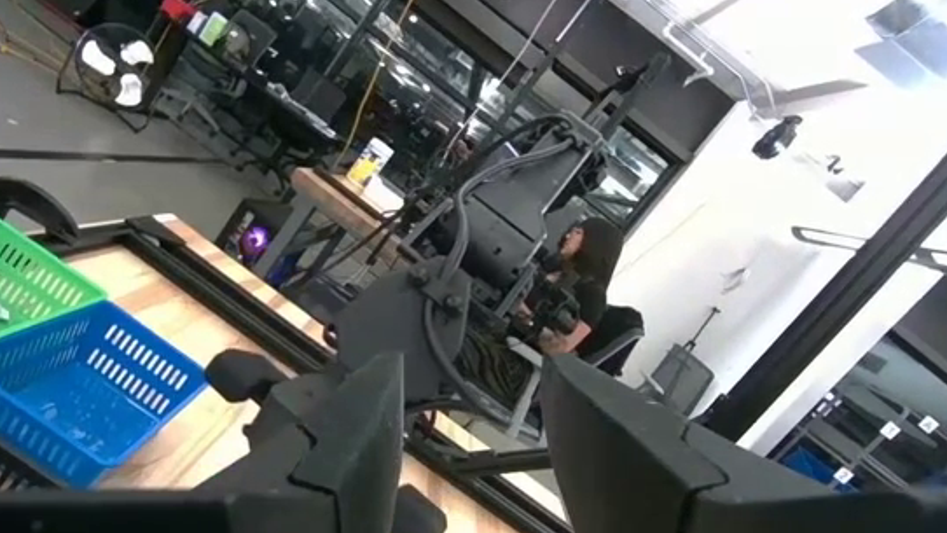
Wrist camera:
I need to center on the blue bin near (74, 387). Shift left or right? The blue bin near (74, 387) lies to the gripper's left.
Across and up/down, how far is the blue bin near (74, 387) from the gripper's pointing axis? Aligning the claw with the blue bin near (74, 387) in the gripper frame takes 286 mm to the left and 173 mm down.
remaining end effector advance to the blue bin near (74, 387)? Only counting the approach direction, the blue bin near (74, 387) is forward of the fingertip plane by 289 mm.
